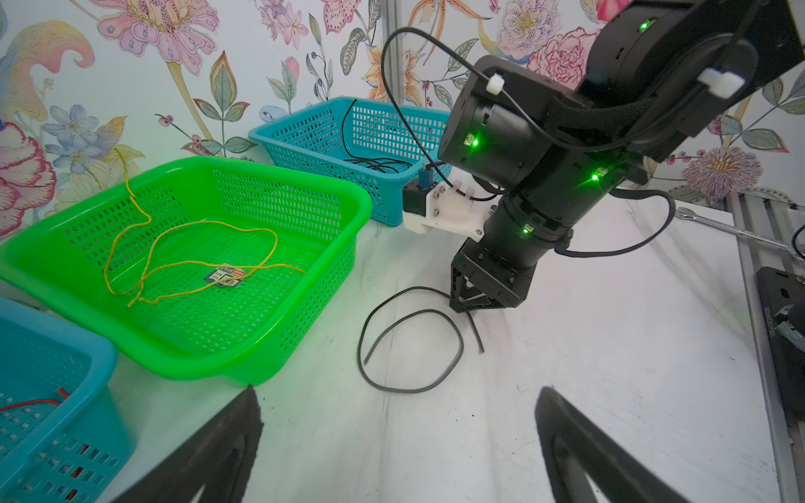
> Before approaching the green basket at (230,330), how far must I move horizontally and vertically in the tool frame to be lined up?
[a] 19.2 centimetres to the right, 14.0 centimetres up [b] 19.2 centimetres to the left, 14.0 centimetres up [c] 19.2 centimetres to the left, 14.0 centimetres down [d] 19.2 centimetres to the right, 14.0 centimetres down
[c]
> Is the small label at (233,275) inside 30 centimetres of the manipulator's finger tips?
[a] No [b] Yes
[a]
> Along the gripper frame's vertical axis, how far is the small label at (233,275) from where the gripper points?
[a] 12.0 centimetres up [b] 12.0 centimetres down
[b]
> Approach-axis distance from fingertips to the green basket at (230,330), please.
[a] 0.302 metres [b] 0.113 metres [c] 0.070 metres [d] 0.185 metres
[d]
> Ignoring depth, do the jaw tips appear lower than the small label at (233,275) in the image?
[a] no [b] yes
[b]
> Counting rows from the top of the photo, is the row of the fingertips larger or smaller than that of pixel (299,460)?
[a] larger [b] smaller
[b]
